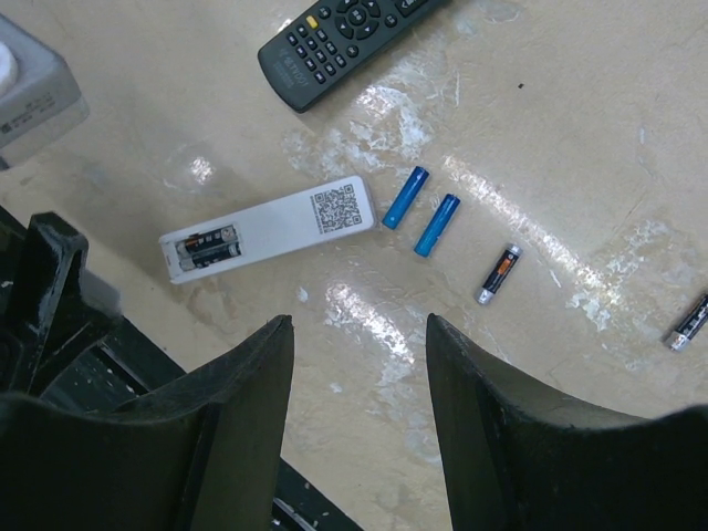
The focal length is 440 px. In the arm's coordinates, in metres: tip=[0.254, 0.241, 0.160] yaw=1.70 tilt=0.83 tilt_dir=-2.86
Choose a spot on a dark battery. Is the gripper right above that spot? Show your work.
Dark battery: pixel (507, 260)
Spot straight below the gripper: (397, 286)
Error right in the picture ≈ 0.069 m
Error up in the picture ≈ 0.018 m
Picture right, in the arm's axes = (cos(yaw), sin(yaw)) = (cos(1.70), sin(1.70)) = (-0.129, 0.992)
Picture up, in the arm's axes = (-sin(yaw), cos(yaw)) = (-0.992, -0.129)
Move = error right · picture right + error up · picture up = 0.069 · (-0.129, 0.992) + 0.018 · (-0.992, -0.129) = (-0.027, 0.066) m
Target = tip + move = (0.254, 0.241) + (-0.027, 0.066) = (0.227, 0.307) m
Length of the move = √((-0.027)² + 0.066²) = 0.071 m
Lined up (within 0.02 m)? 0.071 ≥ 0.02, so no
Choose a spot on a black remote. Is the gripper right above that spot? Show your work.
Black remote: pixel (337, 33)
Spot straight below the gripper: (397, 286)
Error right in the picture ≈ -0.033 m
Error up in the picture ≈ 0.156 m
Picture right, in the arm's axes = (cos(yaw), sin(yaw)) = (cos(1.70), sin(1.70)) = (-0.129, 0.992)
Picture up, in the arm's axes = (-sin(yaw), cos(yaw)) = (-0.992, -0.129)
Move = error right · picture right + error up · picture up = -0.033 · (-0.129, 0.992) + 0.156 · (-0.992, -0.129) = (-0.150, -0.053) m
Target = tip + move = (0.254, 0.241) + (-0.150, -0.053) = (0.104, 0.188) m
Length of the move = √((-0.150)² + (-0.053)²) = 0.159 m
Lined up (within 0.02 m)? 0.159 ≥ 0.02, so no
